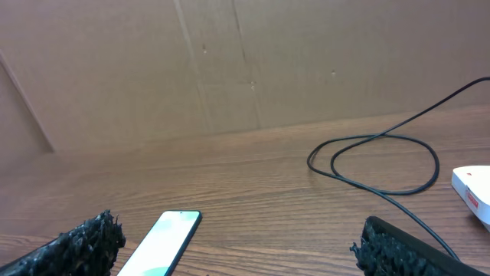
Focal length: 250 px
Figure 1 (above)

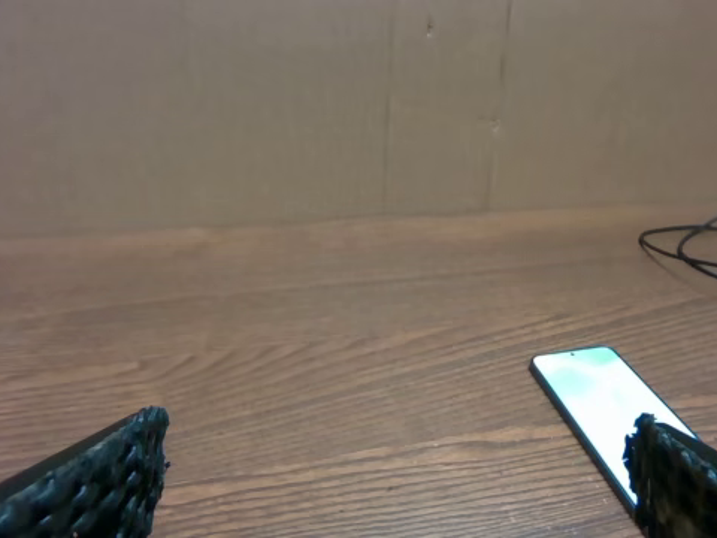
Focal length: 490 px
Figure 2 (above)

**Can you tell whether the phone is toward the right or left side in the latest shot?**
right

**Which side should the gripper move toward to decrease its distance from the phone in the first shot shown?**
left

